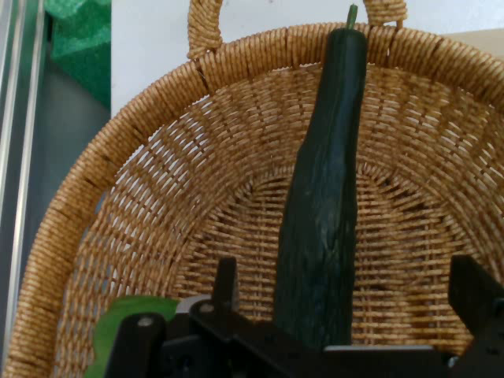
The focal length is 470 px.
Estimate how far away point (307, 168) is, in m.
0.217
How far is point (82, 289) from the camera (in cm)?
25.4
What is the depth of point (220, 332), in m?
0.116
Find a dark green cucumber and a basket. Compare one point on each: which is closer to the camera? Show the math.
Dark green cucumber: at (316, 275), depth ≈ 20.4 cm
Basket: at (214, 133), depth ≈ 28.4 cm
Compare the depths: 20.4 < 28.4
Closer to the camera: dark green cucumber
